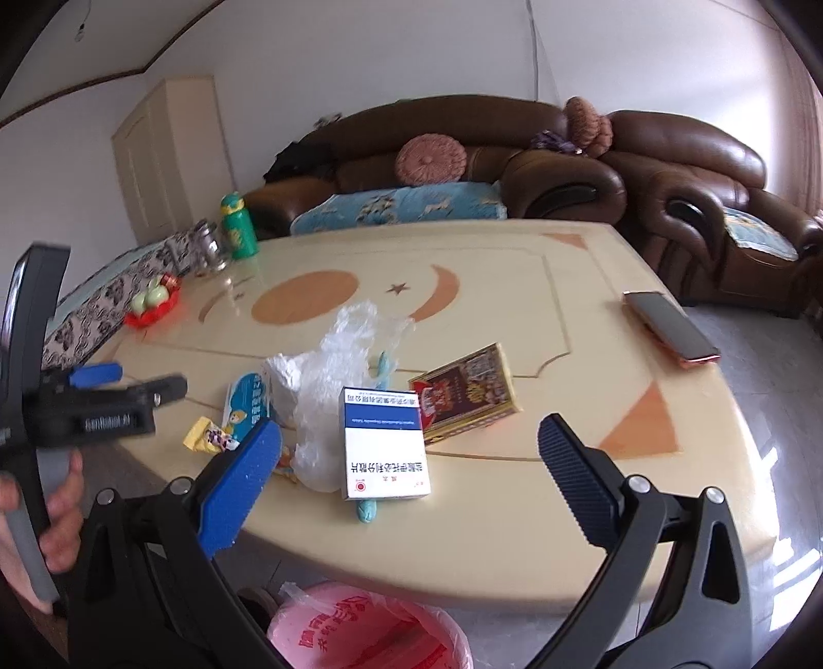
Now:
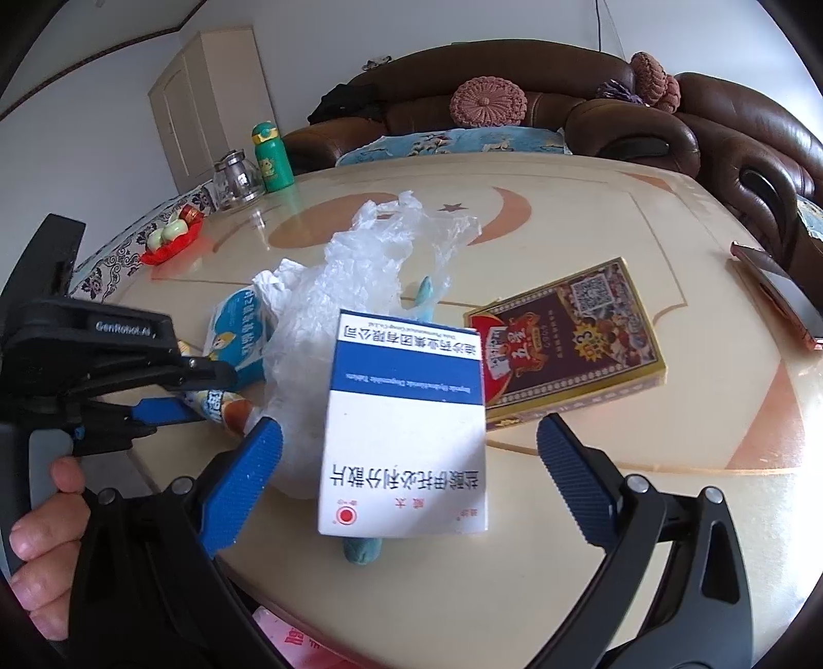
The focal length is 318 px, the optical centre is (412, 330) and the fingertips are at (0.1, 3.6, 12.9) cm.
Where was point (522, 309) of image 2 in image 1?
[441, 376]
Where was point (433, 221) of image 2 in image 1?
[386, 322]
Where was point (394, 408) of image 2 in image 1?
[376, 434]
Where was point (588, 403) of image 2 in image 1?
[477, 425]
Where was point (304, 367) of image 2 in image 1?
[323, 418]
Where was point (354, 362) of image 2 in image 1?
[354, 413]
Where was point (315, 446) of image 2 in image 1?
[336, 459]
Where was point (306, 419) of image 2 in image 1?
[328, 446]
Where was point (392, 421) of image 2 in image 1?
[377, 441]
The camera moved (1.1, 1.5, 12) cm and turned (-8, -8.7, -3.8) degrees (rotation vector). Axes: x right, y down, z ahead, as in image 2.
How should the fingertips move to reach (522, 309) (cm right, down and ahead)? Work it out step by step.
Same point in image 1: (441, 376)
Lens distortion: too large to triangulate
Estimated depth: about 14.4 cm
Right of the camera: about 5.2 cm
Down from the camera: about -1.0 cm
From the fingertips = (right, down, depth) - fingertips = (5.2, -1.0, 14.4) - (0.1, 3.6, 12.9) = (5.1, -4.6, 1.5) cm
Between the fingers? no
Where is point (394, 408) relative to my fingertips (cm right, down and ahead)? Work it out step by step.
Same point in image 1: (376, 434)
Lens distortion: too large to triangulate
Estimated depth: about 10.9 cm
Right of the camera = (x - centre x) * depth / focal length = (394 - 412) * 10.9 / 318 = -0.6 cm
Down from the camera = (y - centre y) * depth / focal length = (408 - 330) * 10.9 / 318 = 2.7 cm
From the fingertips = (right, down, depth) - fingertips = (-0.6, 2.7, 10.9) - (0.1, 3.6, 12.9) = (-0.7, -0.9, -2.0) cm
Between the fingers? maybe
